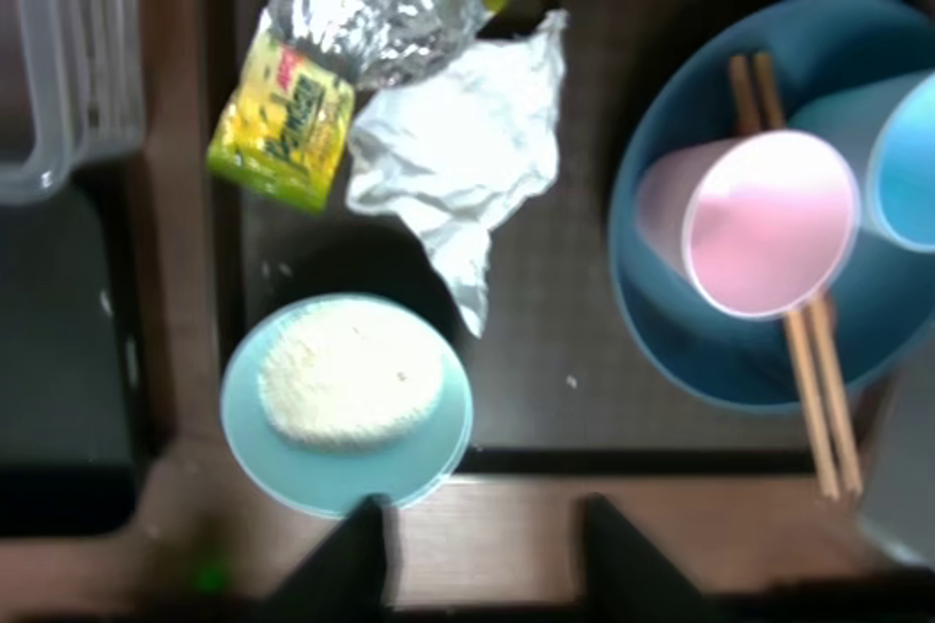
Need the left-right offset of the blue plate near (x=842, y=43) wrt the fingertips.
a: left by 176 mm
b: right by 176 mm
b
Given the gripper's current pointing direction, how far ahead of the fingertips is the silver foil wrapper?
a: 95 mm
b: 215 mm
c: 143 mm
b
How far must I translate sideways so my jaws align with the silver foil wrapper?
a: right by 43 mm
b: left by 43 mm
b
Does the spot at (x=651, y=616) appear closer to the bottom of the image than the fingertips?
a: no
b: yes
b
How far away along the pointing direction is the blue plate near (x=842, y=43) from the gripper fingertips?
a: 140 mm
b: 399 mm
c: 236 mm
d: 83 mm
c
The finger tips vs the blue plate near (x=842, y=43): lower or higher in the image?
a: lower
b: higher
a
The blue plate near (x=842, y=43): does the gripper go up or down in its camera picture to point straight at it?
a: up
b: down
a
